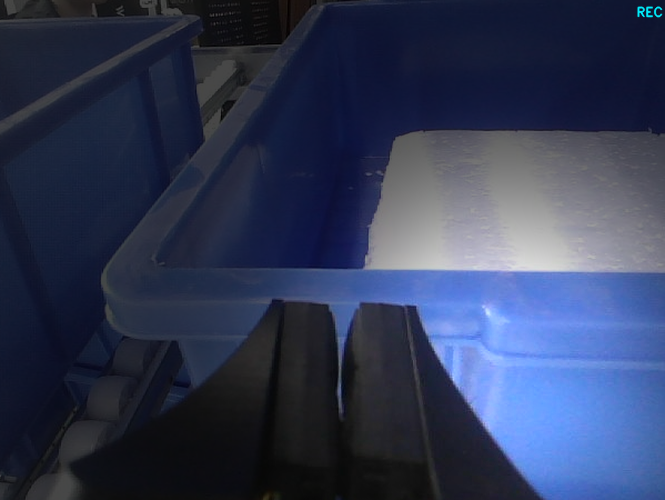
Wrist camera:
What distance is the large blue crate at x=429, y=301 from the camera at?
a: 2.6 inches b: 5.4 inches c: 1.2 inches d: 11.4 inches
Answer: b
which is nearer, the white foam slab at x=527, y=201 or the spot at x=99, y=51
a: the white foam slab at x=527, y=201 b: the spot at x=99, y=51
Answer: a
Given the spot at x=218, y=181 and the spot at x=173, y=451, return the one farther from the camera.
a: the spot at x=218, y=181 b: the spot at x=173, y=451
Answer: a
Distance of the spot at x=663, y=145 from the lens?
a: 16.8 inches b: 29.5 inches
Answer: a
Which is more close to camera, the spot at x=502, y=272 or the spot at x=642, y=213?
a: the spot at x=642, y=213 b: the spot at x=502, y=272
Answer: b
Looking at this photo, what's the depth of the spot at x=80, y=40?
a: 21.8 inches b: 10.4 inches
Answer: a
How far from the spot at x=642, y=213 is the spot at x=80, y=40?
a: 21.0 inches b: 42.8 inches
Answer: a
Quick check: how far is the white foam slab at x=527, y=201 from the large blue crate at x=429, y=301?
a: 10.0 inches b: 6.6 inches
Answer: a
